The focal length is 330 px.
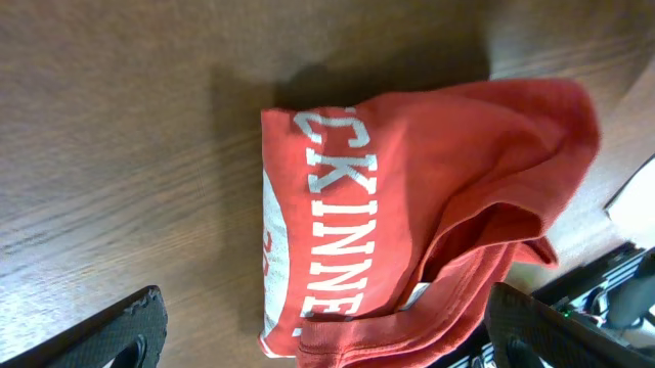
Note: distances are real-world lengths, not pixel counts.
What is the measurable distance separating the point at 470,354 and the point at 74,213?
44.9 cm

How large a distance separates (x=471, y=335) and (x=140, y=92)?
456 millimetres

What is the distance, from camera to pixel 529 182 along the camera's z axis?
0.193m

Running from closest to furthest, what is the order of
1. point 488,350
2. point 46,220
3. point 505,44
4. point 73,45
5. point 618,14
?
point 73,45
point 46,220
point 505,44
point 618,14
point 488,350

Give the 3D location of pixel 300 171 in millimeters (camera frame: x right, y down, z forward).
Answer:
(-15, -7, 172)

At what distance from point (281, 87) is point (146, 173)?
0.288 ft

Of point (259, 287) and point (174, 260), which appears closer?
point (174, 260)

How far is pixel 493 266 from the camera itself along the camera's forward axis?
0.221 metres

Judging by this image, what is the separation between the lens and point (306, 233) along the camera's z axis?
183mm

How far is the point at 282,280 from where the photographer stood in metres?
0.200

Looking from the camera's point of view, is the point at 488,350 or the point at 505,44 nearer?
the point at 505,44

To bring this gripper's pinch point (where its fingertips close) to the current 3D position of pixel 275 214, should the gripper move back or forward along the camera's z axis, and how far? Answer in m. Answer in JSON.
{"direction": "forward", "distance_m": 0.087}

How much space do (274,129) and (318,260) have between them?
79mm

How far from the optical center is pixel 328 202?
0.179 metres

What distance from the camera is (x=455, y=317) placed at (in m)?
0.232

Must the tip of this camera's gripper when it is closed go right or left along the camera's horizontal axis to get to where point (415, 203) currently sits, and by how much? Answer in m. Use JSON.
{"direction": "right", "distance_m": 0.056}

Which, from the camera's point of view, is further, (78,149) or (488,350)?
(488,350)

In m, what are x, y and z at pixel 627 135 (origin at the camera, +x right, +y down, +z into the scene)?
(0.336, -0.056, 0.369)

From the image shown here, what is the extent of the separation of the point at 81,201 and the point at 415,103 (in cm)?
18.8

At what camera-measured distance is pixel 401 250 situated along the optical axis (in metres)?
0.220

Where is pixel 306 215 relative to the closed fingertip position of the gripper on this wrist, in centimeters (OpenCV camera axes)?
(-1.1, -1.7, 8.3)

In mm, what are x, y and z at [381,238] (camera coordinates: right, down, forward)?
(32, 33, 205)

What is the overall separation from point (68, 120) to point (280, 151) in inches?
3.98

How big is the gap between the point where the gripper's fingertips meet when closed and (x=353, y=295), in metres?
0.129

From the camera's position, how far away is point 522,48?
0.246 metres

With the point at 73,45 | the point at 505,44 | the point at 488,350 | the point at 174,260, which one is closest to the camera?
the point at 73,45

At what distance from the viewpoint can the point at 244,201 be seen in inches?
8.26
